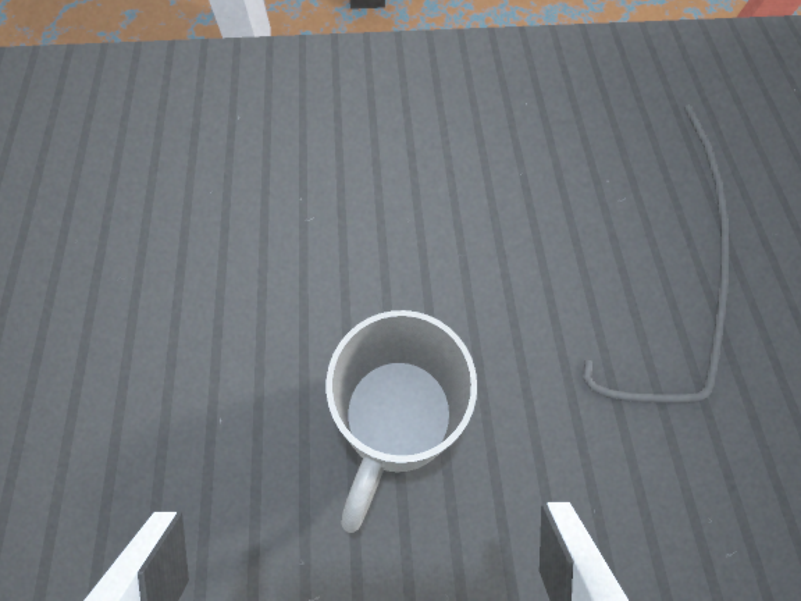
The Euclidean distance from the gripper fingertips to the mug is 8.7 inches.
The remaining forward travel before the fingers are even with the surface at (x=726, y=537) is 6.7 inches.
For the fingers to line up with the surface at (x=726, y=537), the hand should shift 8.6 inches to the right.
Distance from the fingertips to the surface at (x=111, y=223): 14.6 inches.
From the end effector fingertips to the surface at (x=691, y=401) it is 12.2 inches.
